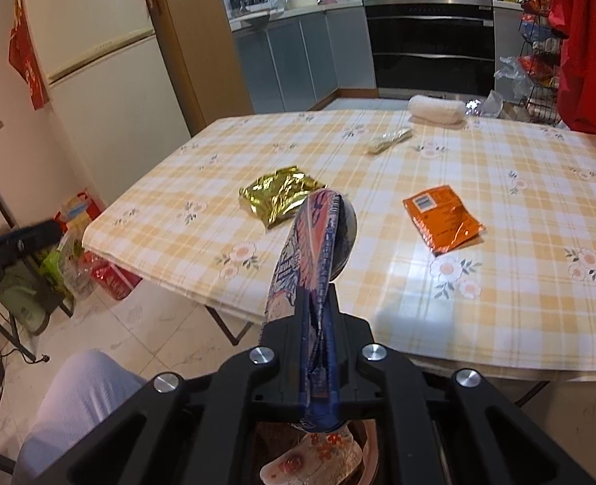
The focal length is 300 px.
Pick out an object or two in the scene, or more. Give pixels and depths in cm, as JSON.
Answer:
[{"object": "fridge", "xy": [100, 51], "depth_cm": 73.6}, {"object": "rolled white cloth", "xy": [434, 107], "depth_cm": 56.6}]

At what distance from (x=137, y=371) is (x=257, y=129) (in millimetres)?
864

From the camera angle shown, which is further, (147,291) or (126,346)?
(147,291)

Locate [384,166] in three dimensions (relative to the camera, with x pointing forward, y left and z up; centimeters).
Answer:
(50.0, -15.0, 13.0)

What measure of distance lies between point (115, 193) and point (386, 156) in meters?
0.989

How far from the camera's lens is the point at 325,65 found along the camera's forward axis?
1.969 m

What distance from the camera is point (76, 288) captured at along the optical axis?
44.40 inches

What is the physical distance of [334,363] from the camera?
0.081 m

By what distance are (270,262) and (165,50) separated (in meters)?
1.096

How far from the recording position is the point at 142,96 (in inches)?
37.53

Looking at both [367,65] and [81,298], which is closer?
[81,298]

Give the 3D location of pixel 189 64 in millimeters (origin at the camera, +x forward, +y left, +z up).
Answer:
(1014, 448, 705)

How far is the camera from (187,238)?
0.475m

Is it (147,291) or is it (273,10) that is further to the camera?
(273,10)

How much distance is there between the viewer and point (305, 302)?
0.108m

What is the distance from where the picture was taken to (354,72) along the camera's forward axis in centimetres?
204.6

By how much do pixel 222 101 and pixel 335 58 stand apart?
1.287m

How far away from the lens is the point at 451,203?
0.371m
